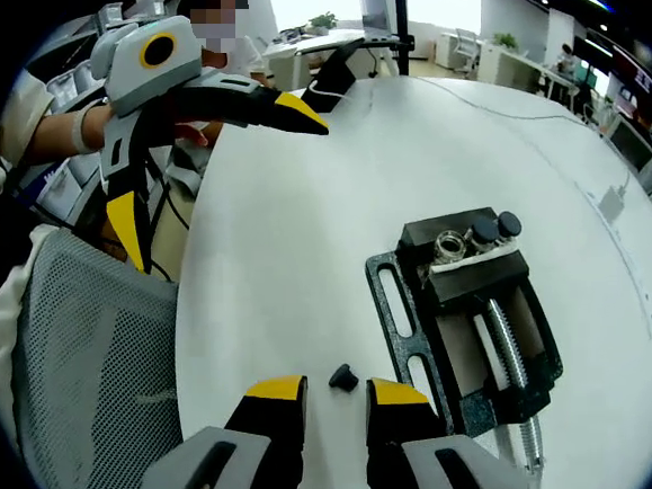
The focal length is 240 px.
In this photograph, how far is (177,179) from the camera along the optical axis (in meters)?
0.732

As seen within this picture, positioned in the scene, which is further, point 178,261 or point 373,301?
point 178,261

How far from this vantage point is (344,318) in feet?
0.553

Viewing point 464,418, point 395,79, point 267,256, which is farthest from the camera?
point 395,79

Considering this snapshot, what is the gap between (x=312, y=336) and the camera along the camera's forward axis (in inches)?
6.46

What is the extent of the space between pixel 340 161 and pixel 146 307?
27.2 centimetres

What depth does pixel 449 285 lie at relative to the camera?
4.93 inches

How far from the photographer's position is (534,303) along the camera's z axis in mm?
137

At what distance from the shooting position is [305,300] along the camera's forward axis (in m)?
0.182

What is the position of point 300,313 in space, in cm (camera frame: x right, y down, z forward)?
(-2.0, 5.3, 17.6)

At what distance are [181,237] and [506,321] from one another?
5.377 ft

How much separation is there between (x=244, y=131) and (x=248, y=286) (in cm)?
32.3

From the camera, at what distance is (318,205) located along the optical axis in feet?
0.786

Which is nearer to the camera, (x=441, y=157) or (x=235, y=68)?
(x=441, y=157)

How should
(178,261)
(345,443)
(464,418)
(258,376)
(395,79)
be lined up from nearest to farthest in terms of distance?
(464,418)
(345,443)
(258,376)
(395,79)
(178,261)

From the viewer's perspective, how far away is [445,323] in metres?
0.130

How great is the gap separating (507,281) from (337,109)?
38.1cm

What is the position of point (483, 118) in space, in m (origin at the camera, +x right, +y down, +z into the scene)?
(0.289, -0.243, 0.330)

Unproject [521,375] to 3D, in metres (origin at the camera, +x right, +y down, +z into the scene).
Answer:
(0.114, 0.073, 0.088)

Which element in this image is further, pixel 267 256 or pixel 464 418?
pixel 267 256

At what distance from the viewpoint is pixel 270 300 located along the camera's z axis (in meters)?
0.186

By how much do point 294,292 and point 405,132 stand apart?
0.273m

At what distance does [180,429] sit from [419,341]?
23.4cm
